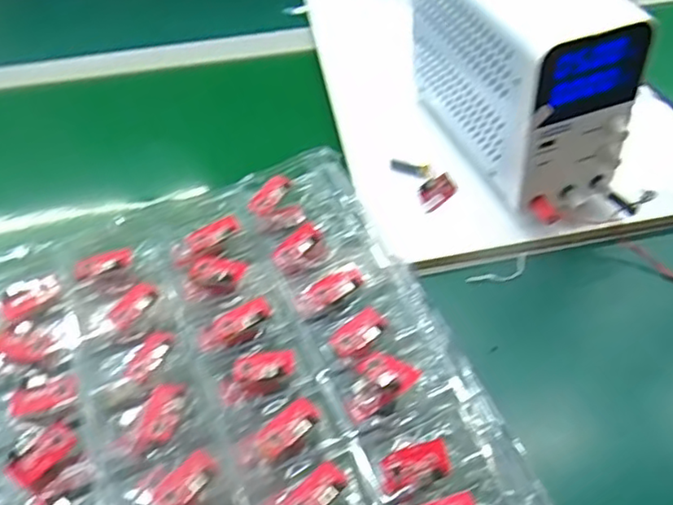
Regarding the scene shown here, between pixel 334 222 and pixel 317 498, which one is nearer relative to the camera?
pixel 317 498

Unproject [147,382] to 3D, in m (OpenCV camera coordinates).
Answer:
(-0.115, 0.080, 0.409)

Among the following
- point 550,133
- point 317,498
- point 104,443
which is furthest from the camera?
point 550,133

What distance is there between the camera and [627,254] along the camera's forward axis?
18.47 inches

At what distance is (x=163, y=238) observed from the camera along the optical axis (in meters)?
0.497

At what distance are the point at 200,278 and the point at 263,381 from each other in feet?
0.332

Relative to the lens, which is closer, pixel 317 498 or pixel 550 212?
pixel 317 498

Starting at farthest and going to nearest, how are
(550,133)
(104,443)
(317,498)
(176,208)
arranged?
(176,208)
(550,133)
(104,443)
(317,498)

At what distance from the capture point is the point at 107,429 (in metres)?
0.389

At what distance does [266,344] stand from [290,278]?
5.4 centimetres

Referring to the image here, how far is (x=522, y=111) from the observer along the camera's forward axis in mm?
425

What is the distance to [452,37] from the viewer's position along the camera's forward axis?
49.2cm

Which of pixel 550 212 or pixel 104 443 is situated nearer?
pixel 104 443

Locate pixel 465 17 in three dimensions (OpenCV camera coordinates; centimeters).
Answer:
(9.4, -17.0, 46.7)

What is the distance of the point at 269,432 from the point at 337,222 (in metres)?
0.163

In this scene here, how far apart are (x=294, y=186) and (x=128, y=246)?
129 millimetres

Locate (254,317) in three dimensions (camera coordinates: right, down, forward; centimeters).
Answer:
(-5.3, 4.2, 42.7)

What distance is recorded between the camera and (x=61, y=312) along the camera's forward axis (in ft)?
1.488

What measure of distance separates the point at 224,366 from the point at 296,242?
10.4cm

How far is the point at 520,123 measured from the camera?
43.4cm

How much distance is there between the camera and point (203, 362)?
41.3cm

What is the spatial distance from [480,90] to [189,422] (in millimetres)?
305

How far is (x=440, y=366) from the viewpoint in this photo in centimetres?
37.4
